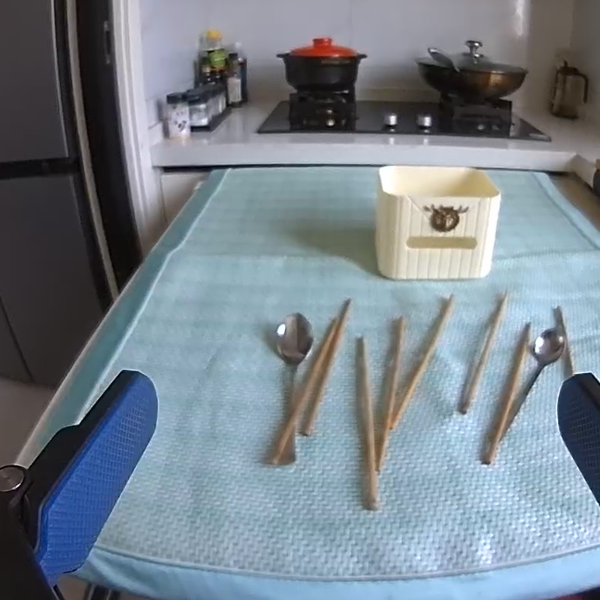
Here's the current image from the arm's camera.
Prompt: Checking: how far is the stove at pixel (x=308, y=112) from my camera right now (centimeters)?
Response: 127.2 cm

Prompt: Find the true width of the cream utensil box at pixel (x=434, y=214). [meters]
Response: 0.163 m

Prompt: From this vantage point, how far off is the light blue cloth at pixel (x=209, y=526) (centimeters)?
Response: 31.9 cm

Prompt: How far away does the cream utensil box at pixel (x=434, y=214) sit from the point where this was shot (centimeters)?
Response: 62.3 cm

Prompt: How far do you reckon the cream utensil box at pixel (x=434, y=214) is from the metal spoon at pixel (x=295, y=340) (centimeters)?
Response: 24.4 cm

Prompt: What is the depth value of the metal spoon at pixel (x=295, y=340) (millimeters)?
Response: 524 mm

